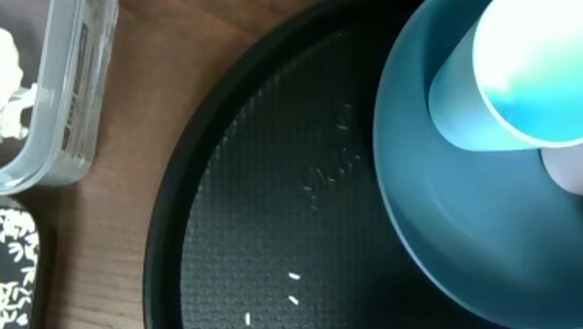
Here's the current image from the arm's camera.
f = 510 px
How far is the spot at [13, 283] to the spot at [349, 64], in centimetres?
21.6 cm
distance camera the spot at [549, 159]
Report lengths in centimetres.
29.6 cm
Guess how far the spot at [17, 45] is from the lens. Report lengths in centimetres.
28.0 cm
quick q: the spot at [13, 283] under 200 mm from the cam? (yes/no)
no
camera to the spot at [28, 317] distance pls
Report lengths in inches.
10.2 in
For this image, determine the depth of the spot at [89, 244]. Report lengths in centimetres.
27.5 cm
